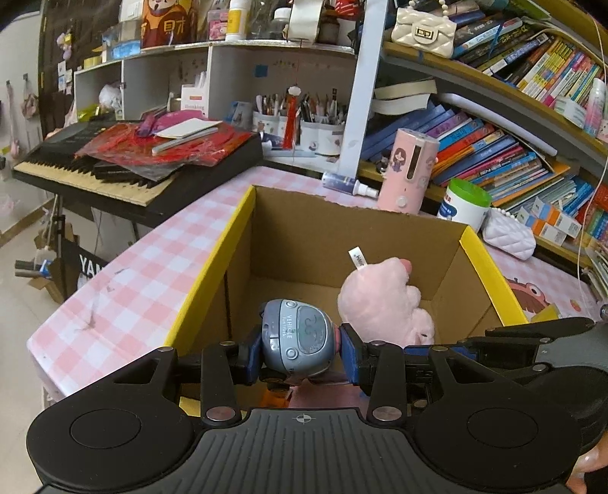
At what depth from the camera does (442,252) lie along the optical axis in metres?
0.296

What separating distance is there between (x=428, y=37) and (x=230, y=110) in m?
0.554

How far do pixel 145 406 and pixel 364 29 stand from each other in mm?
603

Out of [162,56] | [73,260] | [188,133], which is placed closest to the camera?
[188,133]

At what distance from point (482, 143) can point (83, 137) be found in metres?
1.120

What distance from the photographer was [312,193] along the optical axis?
551mm

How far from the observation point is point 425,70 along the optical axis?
49.3 cm

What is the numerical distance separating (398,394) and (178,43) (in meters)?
0.934

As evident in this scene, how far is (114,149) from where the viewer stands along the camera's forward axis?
495 millimetres

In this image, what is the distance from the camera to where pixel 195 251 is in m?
0.361

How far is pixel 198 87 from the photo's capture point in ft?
2.203

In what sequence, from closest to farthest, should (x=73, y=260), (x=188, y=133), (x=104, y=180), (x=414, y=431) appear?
(x=414, y=431) → (x=104, y=180) → (x=188, y=133) → (x=73, y=260)

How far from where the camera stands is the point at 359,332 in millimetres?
257

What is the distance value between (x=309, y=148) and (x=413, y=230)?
0.554 meters

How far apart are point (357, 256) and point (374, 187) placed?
38.9 centimetres

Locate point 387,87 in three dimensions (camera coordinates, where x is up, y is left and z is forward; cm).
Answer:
(36.9, -17.3, 50.2)

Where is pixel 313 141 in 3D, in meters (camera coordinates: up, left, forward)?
(0.334, -0.021, 0.737)

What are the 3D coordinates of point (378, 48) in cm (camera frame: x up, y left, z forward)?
(40.2, -13.6, 40.9)

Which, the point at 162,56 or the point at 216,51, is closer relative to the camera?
the point at 216,51

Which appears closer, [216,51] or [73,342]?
[73,342]

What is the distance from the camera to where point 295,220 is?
0.922 ft

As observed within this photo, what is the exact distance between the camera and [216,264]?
192 mm
